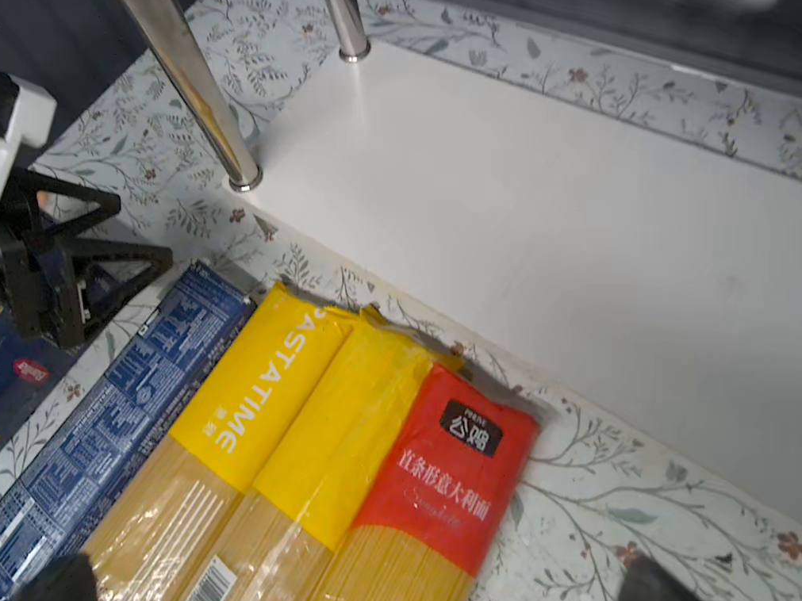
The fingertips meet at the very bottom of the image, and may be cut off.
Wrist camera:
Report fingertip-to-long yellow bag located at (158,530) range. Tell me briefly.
Looks like 33.2 cm.
